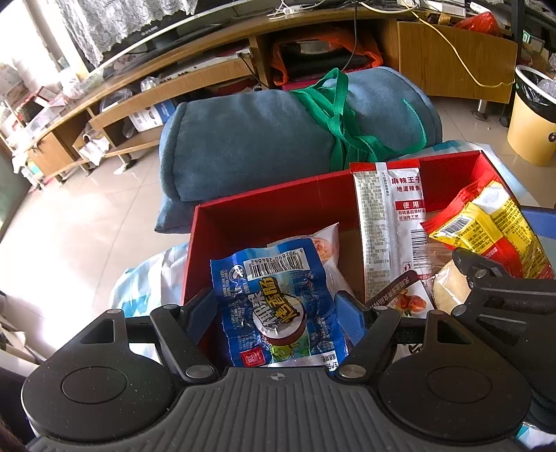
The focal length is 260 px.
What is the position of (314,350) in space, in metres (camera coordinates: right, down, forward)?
(0.021, 0.066, 0.135)

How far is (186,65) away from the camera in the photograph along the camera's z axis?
2.094 ft

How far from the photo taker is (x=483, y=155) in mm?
176

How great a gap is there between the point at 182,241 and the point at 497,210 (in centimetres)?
69.2

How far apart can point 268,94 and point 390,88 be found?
168 millimetres

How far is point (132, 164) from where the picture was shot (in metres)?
1.004

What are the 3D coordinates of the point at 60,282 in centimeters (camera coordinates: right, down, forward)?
(-85.1, 19.0, 74.3)

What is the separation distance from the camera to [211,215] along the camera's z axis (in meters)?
0.236

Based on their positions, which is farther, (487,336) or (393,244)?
(393,244)

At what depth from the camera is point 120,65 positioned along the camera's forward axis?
2.857 ft

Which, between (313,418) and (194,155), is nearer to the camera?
(313,418)

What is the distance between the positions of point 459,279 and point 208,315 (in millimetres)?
166

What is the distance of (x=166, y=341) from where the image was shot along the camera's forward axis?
0.073 meters

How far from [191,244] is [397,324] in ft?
0.553

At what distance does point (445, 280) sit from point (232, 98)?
33.2cm

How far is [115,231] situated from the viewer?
0.782 meters

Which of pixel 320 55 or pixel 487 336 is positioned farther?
pixel 320 55

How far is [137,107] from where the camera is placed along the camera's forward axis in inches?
28.18

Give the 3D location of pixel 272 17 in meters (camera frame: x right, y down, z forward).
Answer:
(-0.013, -0.641, 0.568)

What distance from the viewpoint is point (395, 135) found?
268mm

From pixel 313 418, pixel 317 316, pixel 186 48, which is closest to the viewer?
pixel 313 418

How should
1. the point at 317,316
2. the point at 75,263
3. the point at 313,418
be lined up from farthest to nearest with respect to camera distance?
the point at 75,263
the point at 317,316
the point at 313,418

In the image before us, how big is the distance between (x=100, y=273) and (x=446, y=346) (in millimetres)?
893
